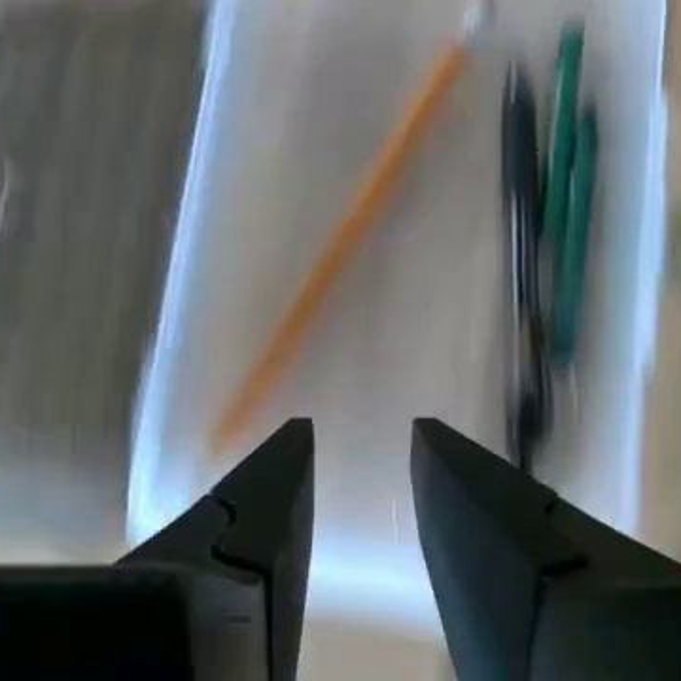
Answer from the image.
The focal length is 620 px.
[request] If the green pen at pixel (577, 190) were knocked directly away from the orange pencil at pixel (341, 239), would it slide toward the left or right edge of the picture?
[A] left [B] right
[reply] B
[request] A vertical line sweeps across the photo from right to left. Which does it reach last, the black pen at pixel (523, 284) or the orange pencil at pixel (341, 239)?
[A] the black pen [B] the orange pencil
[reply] B
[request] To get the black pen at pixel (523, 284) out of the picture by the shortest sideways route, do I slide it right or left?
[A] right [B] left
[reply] A
